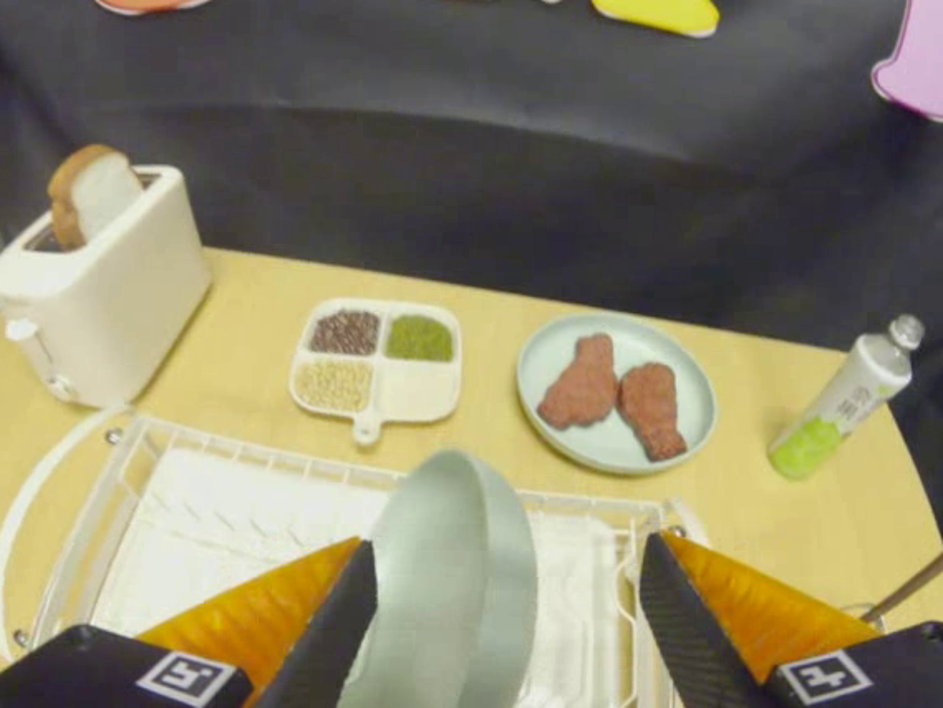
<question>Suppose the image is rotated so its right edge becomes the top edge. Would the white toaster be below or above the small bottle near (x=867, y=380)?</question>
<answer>below</answer>
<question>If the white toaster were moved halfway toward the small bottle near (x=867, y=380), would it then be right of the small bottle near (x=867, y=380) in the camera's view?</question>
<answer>no</answer>
